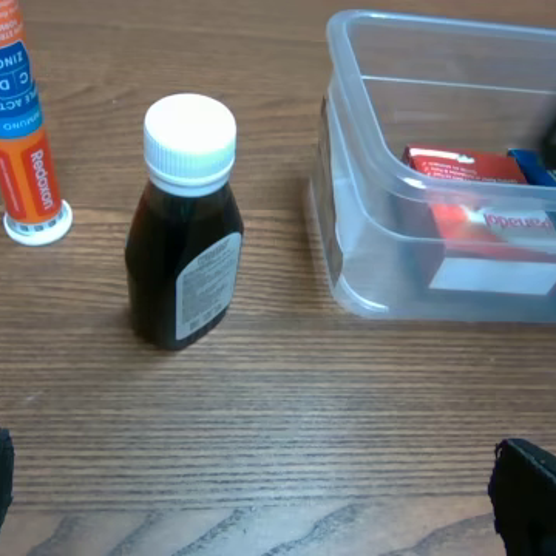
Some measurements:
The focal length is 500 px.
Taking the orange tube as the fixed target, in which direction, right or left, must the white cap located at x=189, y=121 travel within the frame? left
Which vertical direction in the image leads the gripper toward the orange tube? up
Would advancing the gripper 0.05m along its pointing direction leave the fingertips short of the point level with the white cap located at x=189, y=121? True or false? true
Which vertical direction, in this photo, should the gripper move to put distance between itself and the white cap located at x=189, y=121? down
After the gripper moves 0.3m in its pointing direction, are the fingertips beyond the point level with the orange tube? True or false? true
